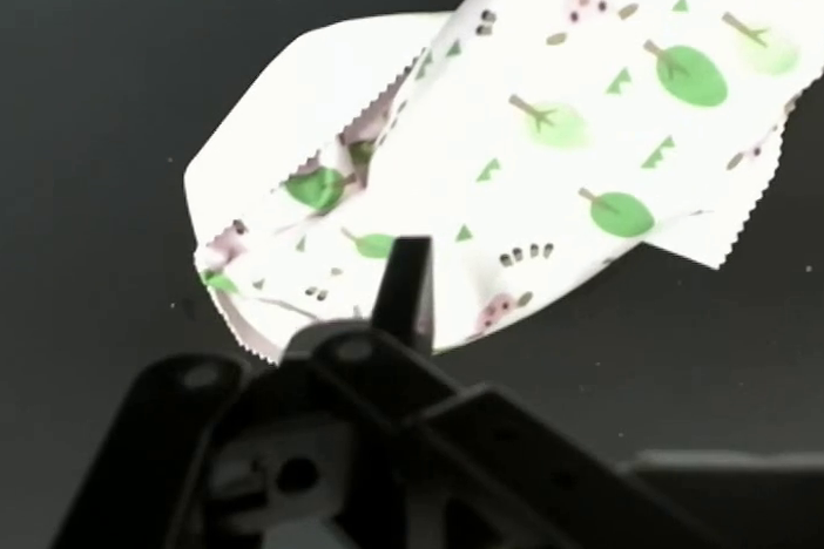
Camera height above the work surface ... 224 millimetres
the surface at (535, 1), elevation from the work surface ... 30 millimetres
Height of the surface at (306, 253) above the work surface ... 36 millimetres
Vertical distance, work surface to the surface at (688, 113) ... 24 millimetres
